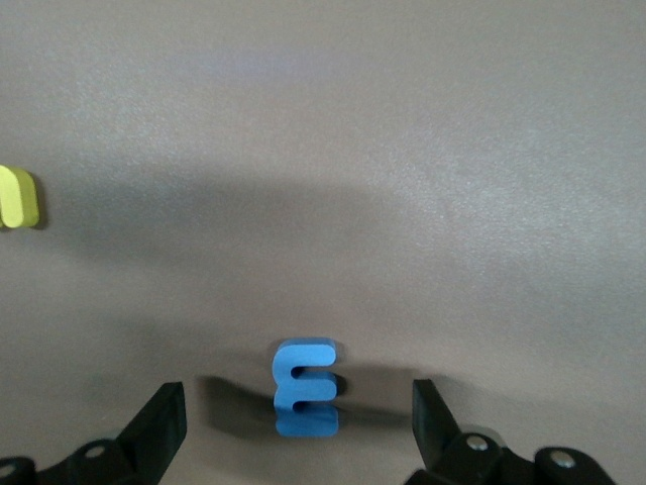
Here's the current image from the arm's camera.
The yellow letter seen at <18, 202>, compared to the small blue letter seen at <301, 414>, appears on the left side in the image.
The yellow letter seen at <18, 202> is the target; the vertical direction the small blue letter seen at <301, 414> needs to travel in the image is up.
